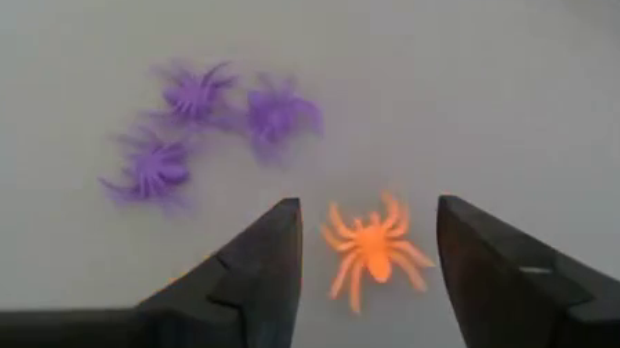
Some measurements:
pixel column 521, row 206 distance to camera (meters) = 0.130
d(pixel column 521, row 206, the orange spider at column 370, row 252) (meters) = 0.047
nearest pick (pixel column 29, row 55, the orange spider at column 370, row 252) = orange spider at column 370, row 252
